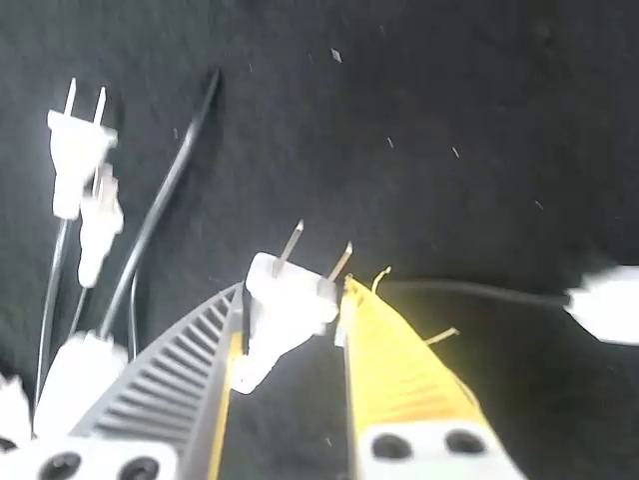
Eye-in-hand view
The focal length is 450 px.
| the white two-prong plug seen at (x=283, y=305) distance to camera | 126 millimetres. |
| Euclidean the black table seen at (x=450, y=100)–the white two-prong plug seen at (x=283, y=305) | 114 millimetres. |
| larger camera distance the point at (x=586, y=278) or the point at (x=608, y=21) | The point at (x=586, y=278). |
